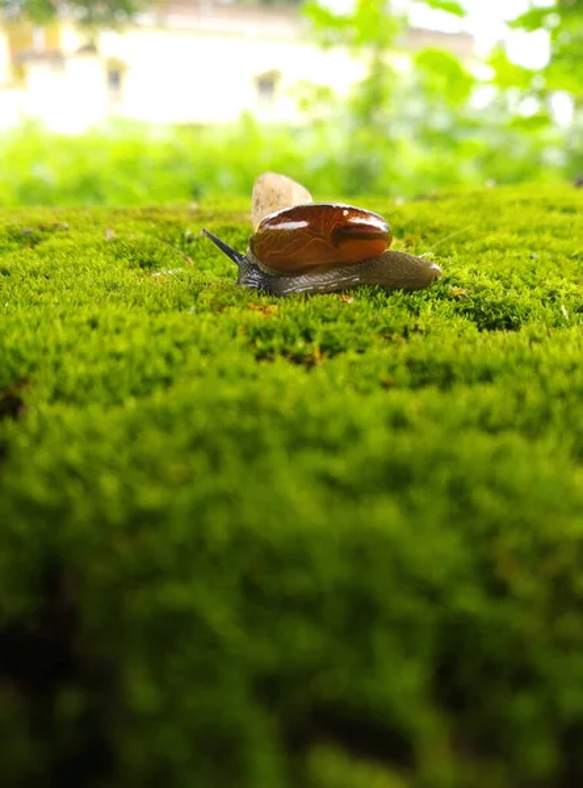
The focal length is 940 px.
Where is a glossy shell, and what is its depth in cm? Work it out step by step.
Location: (319, 237)
Edges: (250, 244), (390, 231)
Span in pixels = √((390 - 250)² + (244 - 231)²) = 141 px
True span ≈ 1.5 cm
Distance from the camera = focal length · true span / span in pixels = 940 · 1.5 / 141 = 10.0 cm
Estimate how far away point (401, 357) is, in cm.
8.4
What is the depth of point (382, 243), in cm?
10.2
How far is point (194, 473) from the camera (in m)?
0.066
